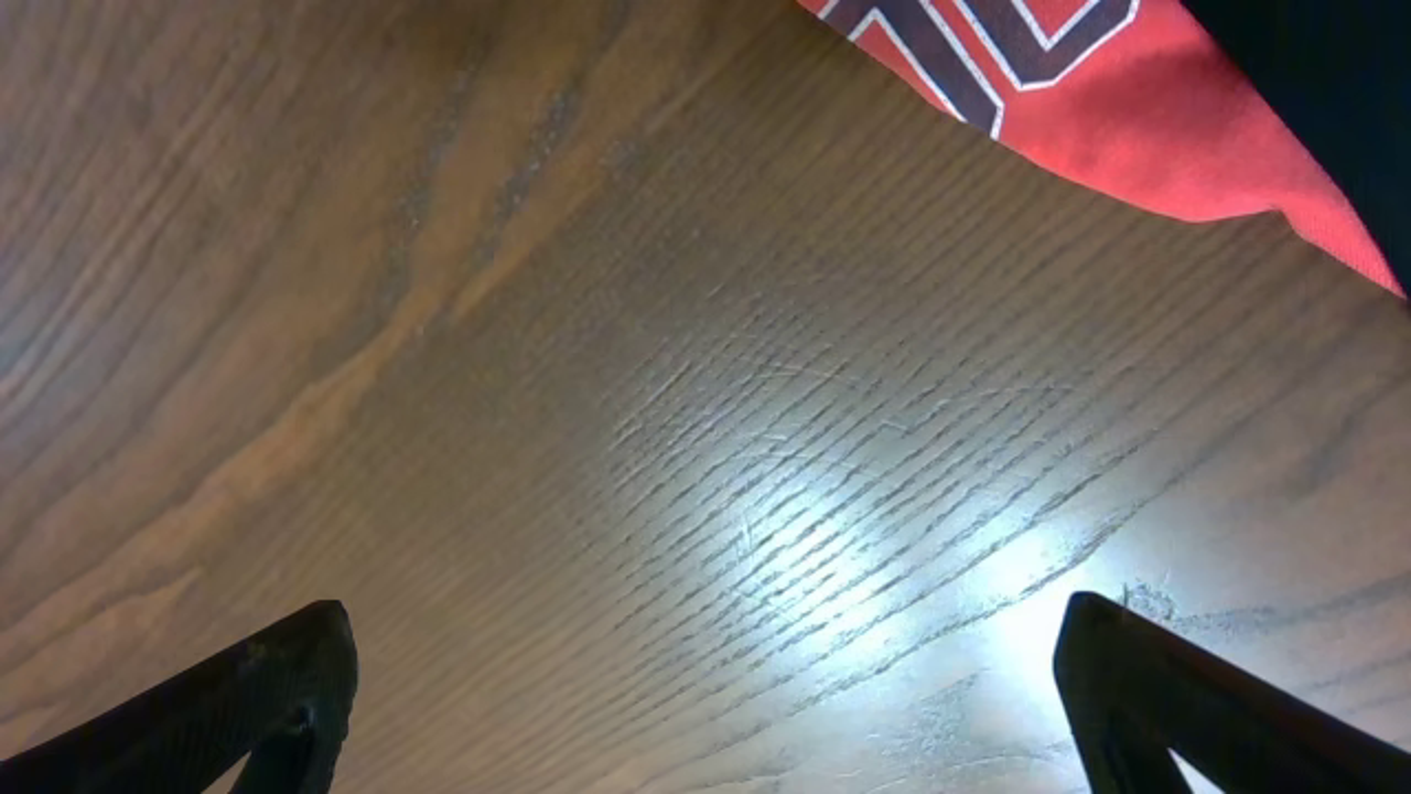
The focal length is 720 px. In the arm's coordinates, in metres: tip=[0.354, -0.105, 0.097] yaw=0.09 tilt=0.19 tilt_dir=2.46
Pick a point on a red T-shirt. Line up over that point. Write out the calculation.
Red T-shirt: pixel (1094, 80)
Where the gripper would land: (754, 405)
Gap right in the image ≈ 0.073 m
Gap up in the image ≈ 0.082 m
Image right, in the arm's axes = (cos(yaw), sin(yaw)) = (cos(0.09), sin(0.09)) = (0.996, 0.090)
Image up, in the arm's axes = (-sin(yaw), cos(yaw)) = (-0.090, 0.996)
Move = gap right × image right + gap up × image up = 0.073 × (0.996, 0.090) + 0.082 × (-0.090, 0.996) = (0.065, 0.088) m
Goal = tip + move = (0.354, -0.105) + (0.065, 0.088) = (0.419, -0.017) m
Distance to move = √(0.065² + 0.088²) = 0.109 m
Already lined up (within 0.02 m)? 0.109 ≥ 0.02, so no
